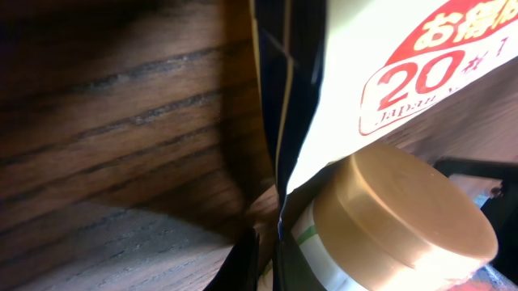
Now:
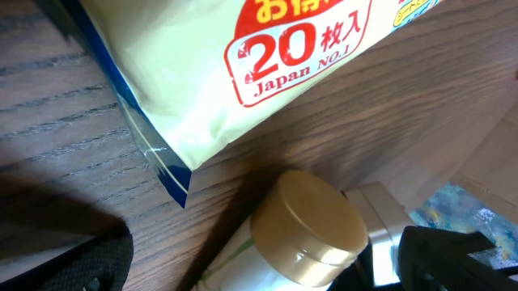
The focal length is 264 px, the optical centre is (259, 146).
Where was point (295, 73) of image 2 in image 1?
[420, 101]
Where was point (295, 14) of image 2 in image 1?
[455, 40]
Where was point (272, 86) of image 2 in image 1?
[393, 115]
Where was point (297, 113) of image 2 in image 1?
hidden
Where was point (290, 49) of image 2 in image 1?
[429, 77]
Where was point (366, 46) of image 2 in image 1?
[491, 70]
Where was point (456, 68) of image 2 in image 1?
out of view
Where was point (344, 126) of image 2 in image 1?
[413, 146]
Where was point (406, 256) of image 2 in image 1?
on the gripper
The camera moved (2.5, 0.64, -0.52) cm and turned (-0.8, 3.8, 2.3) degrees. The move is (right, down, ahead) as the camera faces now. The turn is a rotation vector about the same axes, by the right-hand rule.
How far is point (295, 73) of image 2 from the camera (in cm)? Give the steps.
In image 1: (420, 101)
Lens distortion: small
Without the rotation = (420, 101) rotated by (0.8, -3.8, -2.3) degrees = (395, 93)
Parallax in x = 395 - 295 = 100 px
Pixels from centre = 395 - 259 = 136 px
Depth = (focal length * move right - pixels from centre * move ahead) / parallax = (264 * 2.5 - 136 * (-0.52)) / 100 = (660 - (-70.72)) / 100 = 730.72 / 100 = 7.3 cm
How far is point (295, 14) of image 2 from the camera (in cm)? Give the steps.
In image 1: (455, 40)
Lens distortion: small
Without the rotation = (455, 40) rotated by (0.8, -3.8, -2.3) degrees = (426, 33)
Parallax in x = 426 - 295 = 131 px
Pixels from centre = 426 - 259 = 167 px
Depth = (focal length * move right - pixels from centre * move ahead) / parallax = (264 * 2.5 - 167 * (-0.52)) / 131 = (660 - (-86.84)) / 131 = 746.84 / 131 = 5.7 cm
